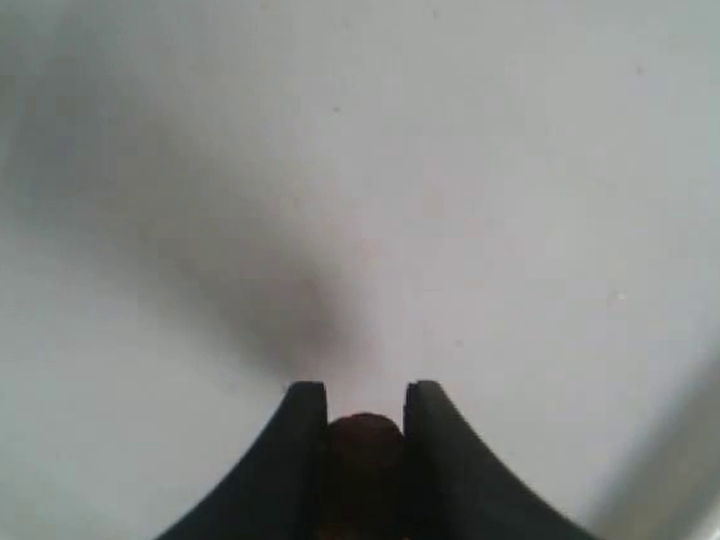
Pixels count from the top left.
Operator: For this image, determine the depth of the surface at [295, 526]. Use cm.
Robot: It's about 7.4 cm away.
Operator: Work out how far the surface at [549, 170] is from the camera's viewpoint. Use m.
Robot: Depth: 0.128 m.
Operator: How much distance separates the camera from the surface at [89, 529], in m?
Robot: 0.162 m or so.
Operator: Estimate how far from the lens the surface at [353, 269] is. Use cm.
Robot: 13.8 cm or so.
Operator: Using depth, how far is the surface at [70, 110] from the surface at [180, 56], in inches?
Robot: They're about 1.1 in apart.
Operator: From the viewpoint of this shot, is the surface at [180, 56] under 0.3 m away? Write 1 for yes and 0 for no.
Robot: 1
